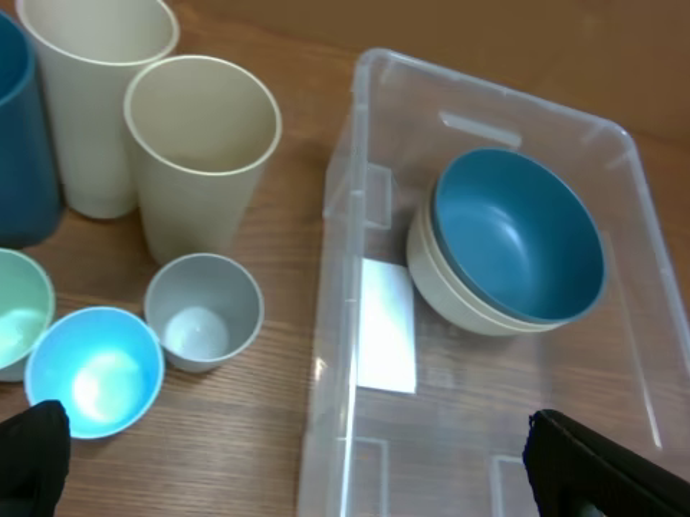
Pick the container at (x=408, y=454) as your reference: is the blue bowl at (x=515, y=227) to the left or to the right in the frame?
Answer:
right
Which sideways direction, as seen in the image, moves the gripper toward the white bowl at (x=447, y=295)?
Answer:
right
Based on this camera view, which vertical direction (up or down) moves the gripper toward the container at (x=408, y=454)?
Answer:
down
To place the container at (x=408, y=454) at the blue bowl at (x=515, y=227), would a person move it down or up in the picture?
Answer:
up
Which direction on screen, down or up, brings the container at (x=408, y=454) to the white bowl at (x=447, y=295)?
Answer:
up
